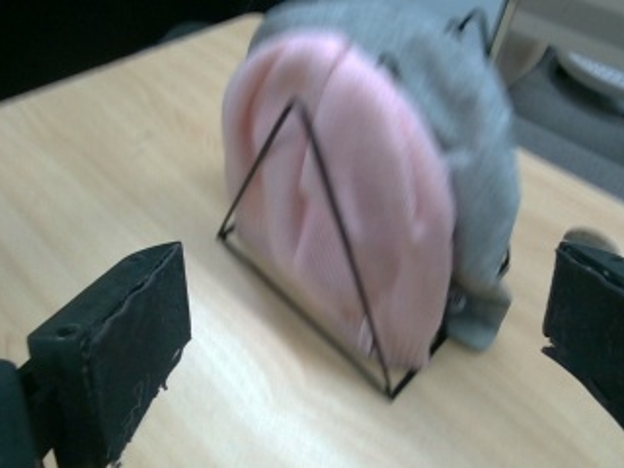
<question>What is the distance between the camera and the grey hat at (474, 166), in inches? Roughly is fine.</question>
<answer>approx. 8 in</answer>
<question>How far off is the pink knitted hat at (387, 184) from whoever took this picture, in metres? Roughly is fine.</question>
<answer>approx. 0.19 m</answer>
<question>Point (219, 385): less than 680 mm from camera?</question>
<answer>yes</answer>
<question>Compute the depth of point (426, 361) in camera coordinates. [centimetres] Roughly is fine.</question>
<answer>approx. 29 cm</answer>
